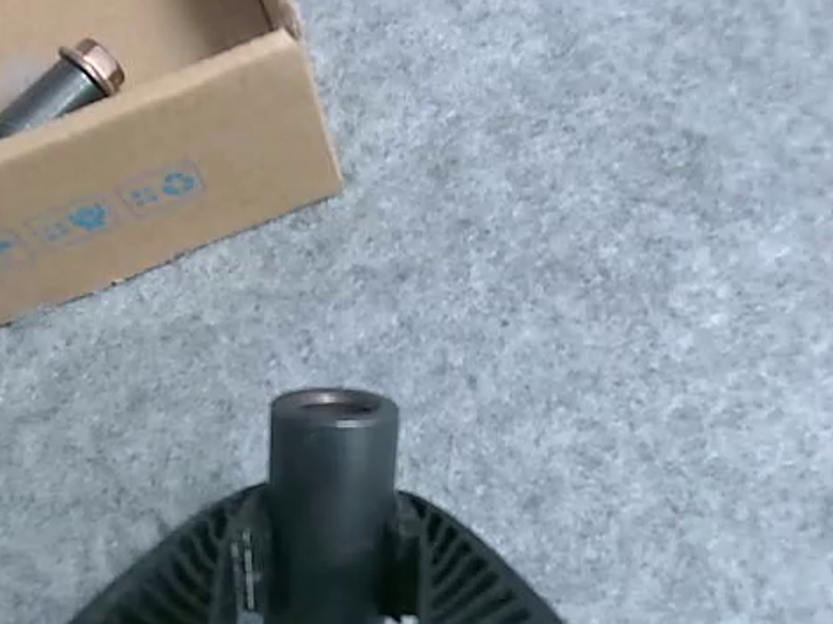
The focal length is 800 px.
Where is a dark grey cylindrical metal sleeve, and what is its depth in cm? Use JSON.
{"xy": [330, 449], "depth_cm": 10.6}
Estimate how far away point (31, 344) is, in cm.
20.7
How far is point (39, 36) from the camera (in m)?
0.26
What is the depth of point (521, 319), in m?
0.18
